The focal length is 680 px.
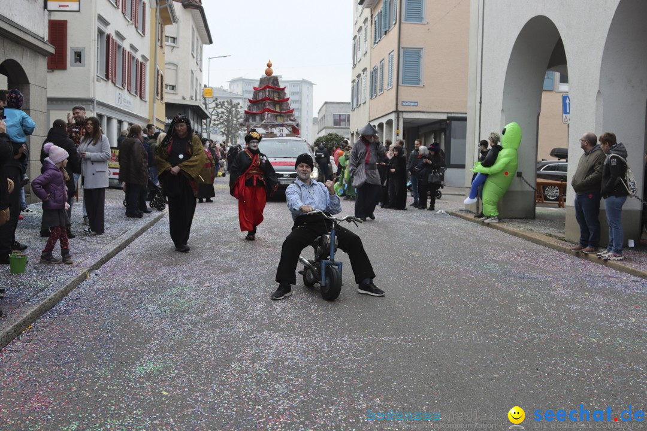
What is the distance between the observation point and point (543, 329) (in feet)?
18.9

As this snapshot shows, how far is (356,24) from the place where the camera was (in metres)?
50.4

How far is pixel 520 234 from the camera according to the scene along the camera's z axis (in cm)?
1265

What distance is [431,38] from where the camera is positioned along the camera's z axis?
33.3 meters

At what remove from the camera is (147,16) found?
34.0 meters

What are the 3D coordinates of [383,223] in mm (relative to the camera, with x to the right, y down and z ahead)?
(1250, 170, 14273)

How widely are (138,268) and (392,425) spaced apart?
18.1ft

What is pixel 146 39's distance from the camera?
3403cm

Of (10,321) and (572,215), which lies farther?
(572,215)

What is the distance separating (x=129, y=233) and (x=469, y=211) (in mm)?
9356

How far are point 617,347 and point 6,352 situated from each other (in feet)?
15.0

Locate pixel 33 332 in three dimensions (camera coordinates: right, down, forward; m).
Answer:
(-2.31, 0.93, 5.42)

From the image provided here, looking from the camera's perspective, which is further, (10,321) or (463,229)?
(463,229)

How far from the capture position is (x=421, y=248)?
34.8ft

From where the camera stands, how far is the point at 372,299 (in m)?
6.79

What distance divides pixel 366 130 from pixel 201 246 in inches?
221

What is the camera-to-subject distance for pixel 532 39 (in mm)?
14812

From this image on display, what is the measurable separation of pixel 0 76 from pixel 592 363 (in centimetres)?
1539

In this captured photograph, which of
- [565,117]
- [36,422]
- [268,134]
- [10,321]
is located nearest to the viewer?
[36,422]

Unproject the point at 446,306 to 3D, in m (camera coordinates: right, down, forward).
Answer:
(1.18, 0.87, 6.55)

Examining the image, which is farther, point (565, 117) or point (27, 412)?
point (565, 117)

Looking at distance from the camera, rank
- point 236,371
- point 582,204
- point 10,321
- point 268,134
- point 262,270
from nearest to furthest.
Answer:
1. point 236,371
2. point 10,321
3. point 262,270
4. point 582,204
5. point 268,134

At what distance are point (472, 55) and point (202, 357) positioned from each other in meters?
14.9
